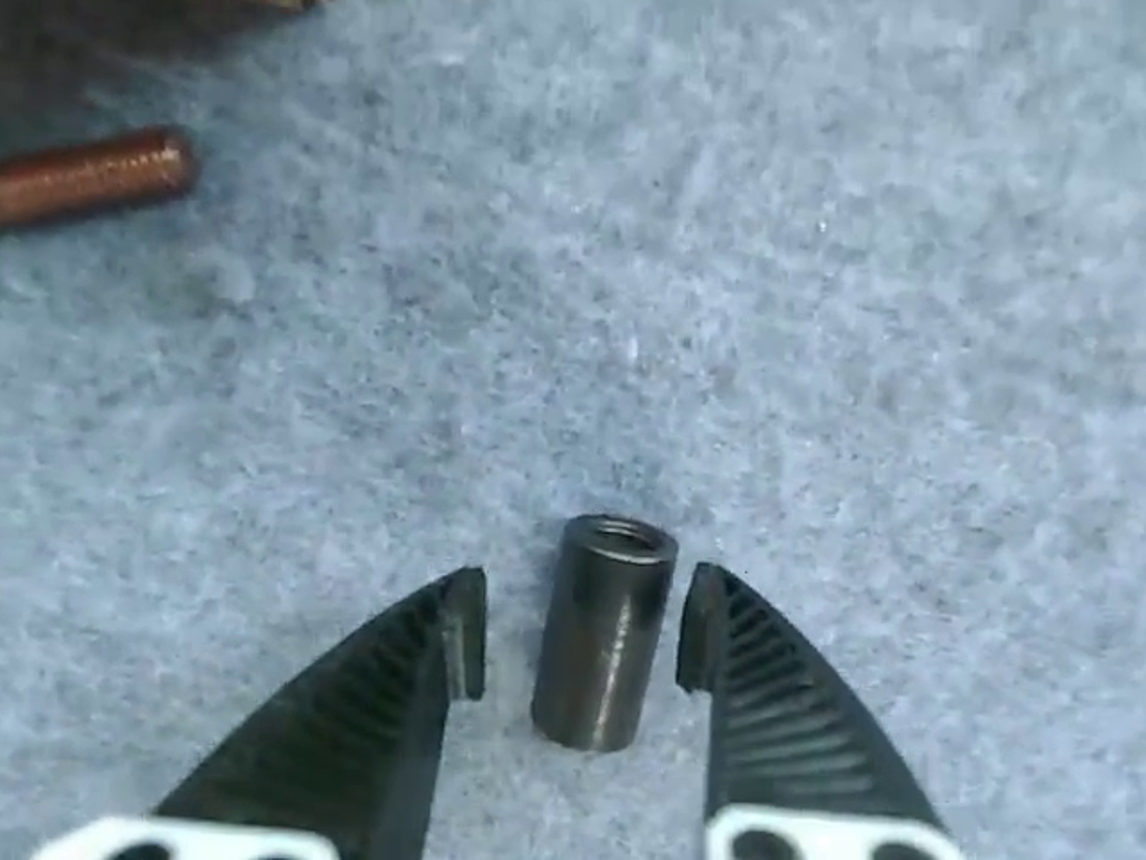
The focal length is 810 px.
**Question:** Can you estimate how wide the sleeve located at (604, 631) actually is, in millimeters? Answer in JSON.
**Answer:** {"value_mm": 17}

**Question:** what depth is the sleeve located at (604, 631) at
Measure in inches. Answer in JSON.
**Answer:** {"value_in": 4.5}

